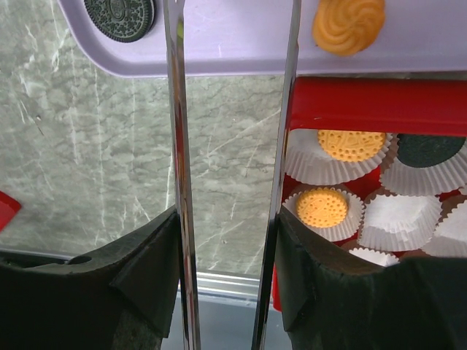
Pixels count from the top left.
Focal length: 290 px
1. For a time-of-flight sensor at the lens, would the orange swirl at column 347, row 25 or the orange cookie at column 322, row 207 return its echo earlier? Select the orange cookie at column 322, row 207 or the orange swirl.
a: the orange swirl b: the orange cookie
a: the orange swirl
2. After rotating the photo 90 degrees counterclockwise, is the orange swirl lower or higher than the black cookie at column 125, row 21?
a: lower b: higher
b: higher
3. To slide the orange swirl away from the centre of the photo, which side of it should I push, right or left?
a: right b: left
b: left
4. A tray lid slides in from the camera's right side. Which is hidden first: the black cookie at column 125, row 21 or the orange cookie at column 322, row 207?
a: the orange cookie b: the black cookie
a: the orange cookie
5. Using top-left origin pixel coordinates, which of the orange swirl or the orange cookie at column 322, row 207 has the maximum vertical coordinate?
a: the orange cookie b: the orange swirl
a: the orange cookie
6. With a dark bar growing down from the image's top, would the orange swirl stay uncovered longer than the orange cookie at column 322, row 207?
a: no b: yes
a: no
